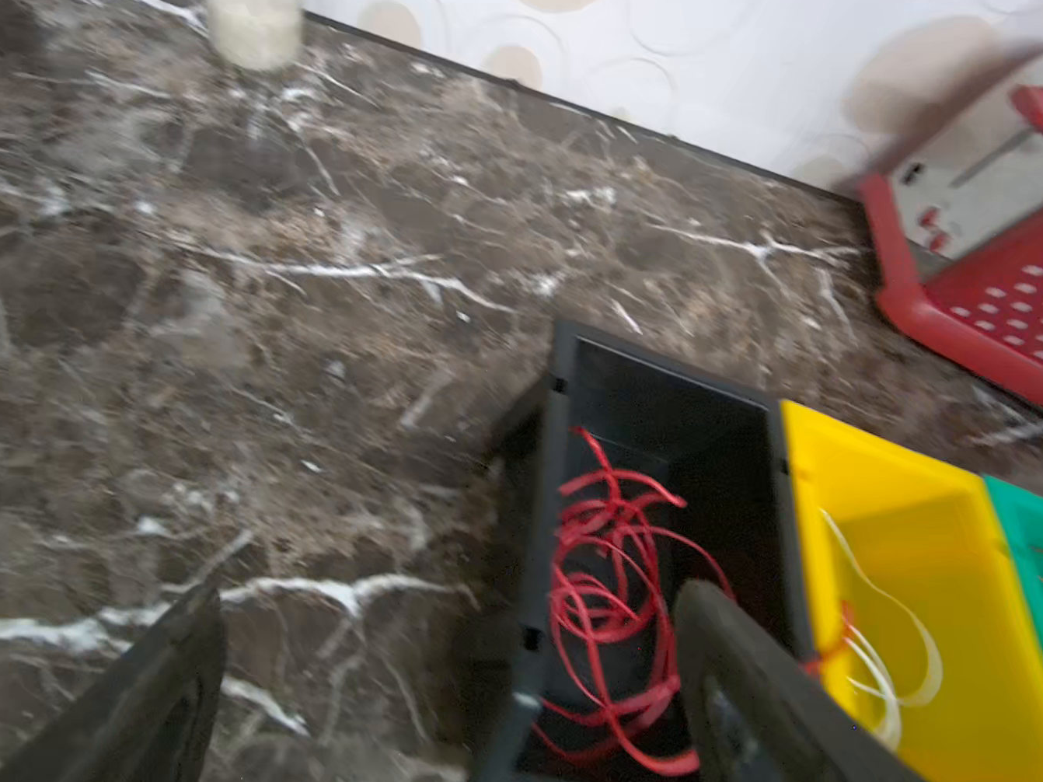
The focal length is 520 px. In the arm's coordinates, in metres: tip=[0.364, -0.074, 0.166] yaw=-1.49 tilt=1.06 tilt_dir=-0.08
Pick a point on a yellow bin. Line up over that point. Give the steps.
Yellow bin: at (909, 509)
Going straight down, the gripper lands at: (345, 651)
Gap right in the picture ~ 0.287 m
Gap up in the picture ~ 0.062 m
Picture right, in the arm's axes = (cos(yaw), sin(yaw)) = (cos(-1.49), sin(-1.49)) = (0.081, -0.997)
Picture up, in the arm's axes = (-sin(yaw), cos(yaw)) = (0.997, 0.081)
Move = gap right * picture right + gap up * picture up = 0.287 * (0.081, -0.997) + 0.062 * (0.997, 0.081) = (0.085, -0.281) m
Goal = tip + move = (0.364, -0.074) + (0.085, -0.281) = (0.449, -0.355) m
Distance to move = sqrt(0.085**2 + (-0.281)**2) = 0.294 m
Lined up before the move (within 0.02 m)? 0.294 >= 0.02, so no
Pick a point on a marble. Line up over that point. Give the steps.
Marble: at (132, 312)
Going straight down, the gripper lands at: (345, 651)
Gap right in the picture ~ -0.121 m
Gap up in the picture ~ 0.136 m
Picture right, in the arm's axes = (cos(yaw), sin(yaw)) = (cos(-1.49), sin(-1.49)) = (0.081, -0.997)
Picture up, in the arm's axes = (-sin(yaw), cos(yaw)) = (0.997, 0.081)
Move = gap right * picture right + gap up * picture up = -0.121 * (0.081, -0.997) + 0.136 * (0.997, 0.081) = (0.126, 0.132) m
Goal = tip + move = (0.364, -0.074) + (0.126, 0.132) = (0.490, 0.058) m
Distance to move = sqrt(0.126**2 + 0.132**2) = 0.182 m
Lined up before the move (within 0.02 m)? 0.182 >= 0.02, so no
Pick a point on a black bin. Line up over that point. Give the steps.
Black bin: at (686, 428)
Going straight down, the gripper lands at: (345, 651)
Gap right in the picture ~ 0.158 m
Gap up in the picture ~ 0.093 m
Picture right, in the arm's axes = (cos(yaw), sin(yaw)) = (cos(-1.49), sin(-1.49)) = (0.081, -0.997)
Picture up, in the arm's axes = (-sin(yaw), cos(yaw)) = (0.997, 0.081)
Move = gap right * picture right + gap up * picture up = 0.158 * (0.081, -0.997) + 0.093 * (0.997, 0.081) = (0.106, -0.150) m
Goal = tip + move = (0.364, -0.074) + (0.106, -0.150) = (0.470, -0.224) m
Distance to move = sqrt(0.106**2 + (-0.150)**2) = 0.184 m
Lined up before the move (within 0.02 m)? 0.184 >= 0.02, so no
